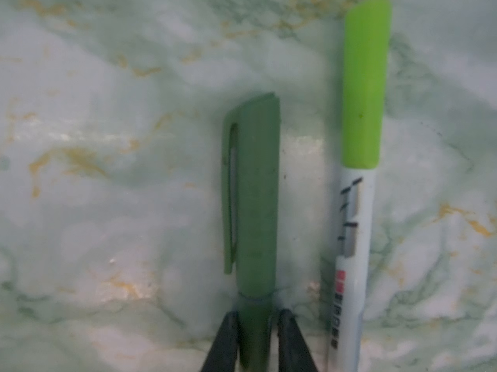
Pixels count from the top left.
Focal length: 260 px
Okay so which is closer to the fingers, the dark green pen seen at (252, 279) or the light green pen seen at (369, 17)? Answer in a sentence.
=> The dark green pen is the nearer one.
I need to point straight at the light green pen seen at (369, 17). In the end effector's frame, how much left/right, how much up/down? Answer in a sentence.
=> Move 31 mm right and 91 mm up.
